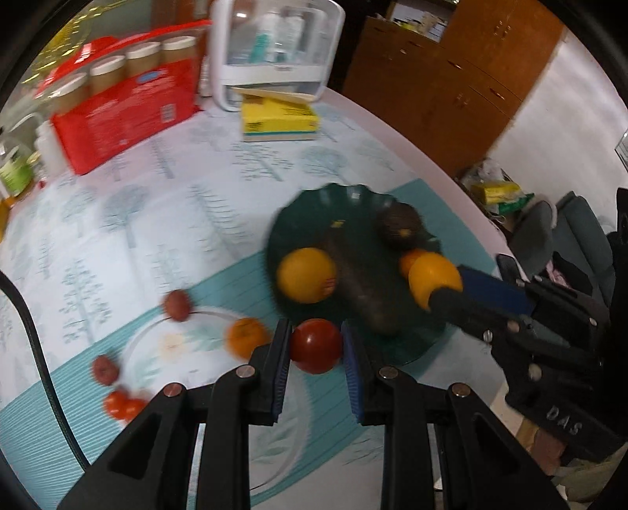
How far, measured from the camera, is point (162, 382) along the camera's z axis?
0.586 ft

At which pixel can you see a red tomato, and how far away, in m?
(316, 345), 0.104 m

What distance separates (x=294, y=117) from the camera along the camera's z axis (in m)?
0.346

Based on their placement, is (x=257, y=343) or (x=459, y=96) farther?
(x=459, y=96)

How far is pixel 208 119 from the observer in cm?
38.3

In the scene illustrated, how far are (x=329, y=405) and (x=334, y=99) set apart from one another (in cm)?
66.8

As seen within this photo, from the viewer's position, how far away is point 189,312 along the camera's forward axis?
206mm

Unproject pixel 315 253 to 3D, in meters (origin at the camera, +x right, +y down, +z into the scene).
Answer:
(0.002, -0.012, 0.224)

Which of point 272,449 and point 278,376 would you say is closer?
point 278,376

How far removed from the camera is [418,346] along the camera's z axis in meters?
0.228

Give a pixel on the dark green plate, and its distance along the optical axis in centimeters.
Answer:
(310, 208), 29.1 centimeters

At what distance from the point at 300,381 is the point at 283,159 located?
31.5cm

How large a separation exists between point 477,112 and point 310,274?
170.7cm

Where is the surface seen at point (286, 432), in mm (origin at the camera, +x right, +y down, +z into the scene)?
(-24, 154, 185)

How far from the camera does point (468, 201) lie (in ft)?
1.417

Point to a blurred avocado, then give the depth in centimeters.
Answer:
(400, 228), 25.6 centimeters

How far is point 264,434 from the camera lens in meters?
0.180

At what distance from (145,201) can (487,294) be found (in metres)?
0.379

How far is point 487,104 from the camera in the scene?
971 millimetres

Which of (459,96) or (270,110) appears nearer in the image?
(270,110)
